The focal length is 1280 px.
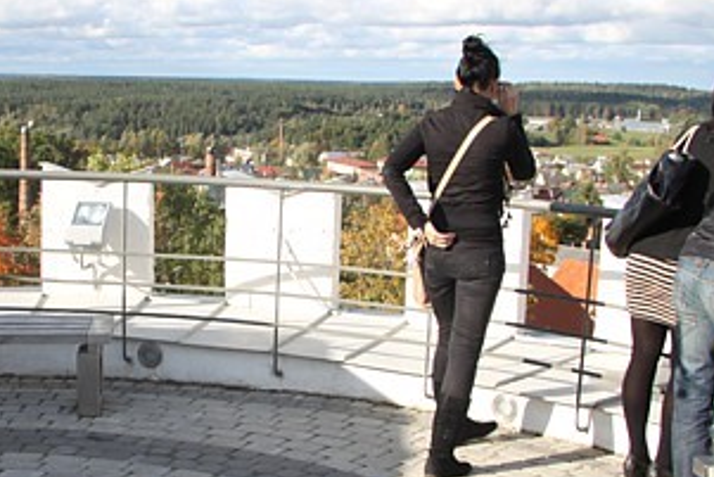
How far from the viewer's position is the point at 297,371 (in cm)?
810

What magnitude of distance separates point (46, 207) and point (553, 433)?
4.25m

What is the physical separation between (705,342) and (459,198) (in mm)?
1348

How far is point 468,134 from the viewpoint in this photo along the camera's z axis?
605 centimetres

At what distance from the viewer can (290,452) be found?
677cm

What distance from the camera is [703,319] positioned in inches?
209

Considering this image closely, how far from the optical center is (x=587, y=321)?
287 inches

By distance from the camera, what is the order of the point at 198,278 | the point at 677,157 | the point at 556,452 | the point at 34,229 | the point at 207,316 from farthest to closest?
the point at 34,229
the point at 198,278
the point at 207,316
the point at 556,452
the point at 677,157

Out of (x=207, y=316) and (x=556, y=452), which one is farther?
(x=207, y=316)

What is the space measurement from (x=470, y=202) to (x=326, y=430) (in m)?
1.83

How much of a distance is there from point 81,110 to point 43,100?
11.9 feet

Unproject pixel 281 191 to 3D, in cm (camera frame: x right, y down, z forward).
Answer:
(-47, -29, 794)

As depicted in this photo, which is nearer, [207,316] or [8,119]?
[207,316]

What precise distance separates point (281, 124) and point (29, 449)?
44178mm

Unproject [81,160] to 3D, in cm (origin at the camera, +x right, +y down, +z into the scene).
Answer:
(-1310, -374, 6048)

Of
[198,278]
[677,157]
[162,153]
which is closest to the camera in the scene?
[677,157]

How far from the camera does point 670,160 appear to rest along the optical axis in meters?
5.66

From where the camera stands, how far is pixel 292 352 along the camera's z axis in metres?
8.24

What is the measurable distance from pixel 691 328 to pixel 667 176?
2.26 feet

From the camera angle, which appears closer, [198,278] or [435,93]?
[435,93]

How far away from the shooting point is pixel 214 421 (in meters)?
7.32

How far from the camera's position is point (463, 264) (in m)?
6.15

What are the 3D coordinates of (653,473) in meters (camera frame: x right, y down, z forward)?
(1.42, 1.14, 6.29)
